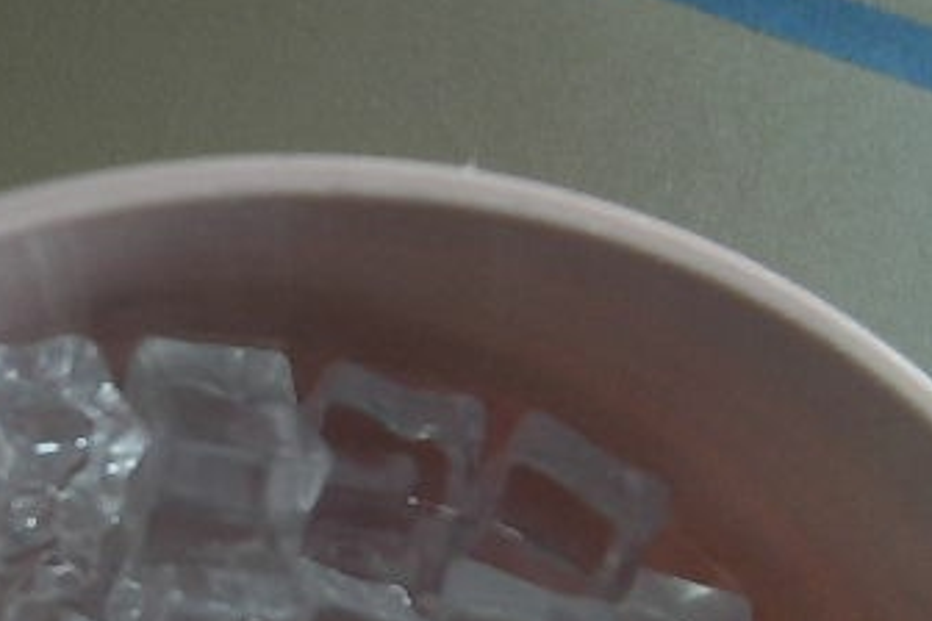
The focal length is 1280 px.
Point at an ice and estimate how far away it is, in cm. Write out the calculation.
Location: (406, 444)
Endpoints: (359, 574), (404, 385)
Apparent size = √((404 - 359)² + (574 - 385)²) = 194 px
Actual size ≈ 2.5 cm
Distance = focal length × actual size / apparent size = 1280 × 2.5 / 194 = 16.5 cm
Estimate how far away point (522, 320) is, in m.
0.14
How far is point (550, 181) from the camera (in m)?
0.21
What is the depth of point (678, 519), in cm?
17.3
